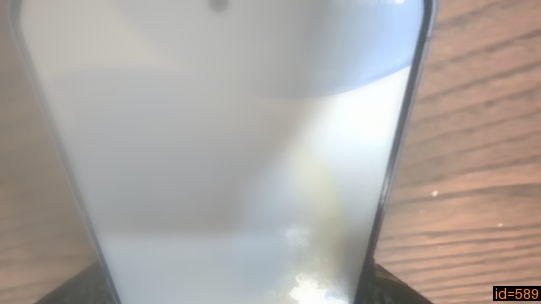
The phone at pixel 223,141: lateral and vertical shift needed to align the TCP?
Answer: left: 0.1 inches; up: 1.9 inches
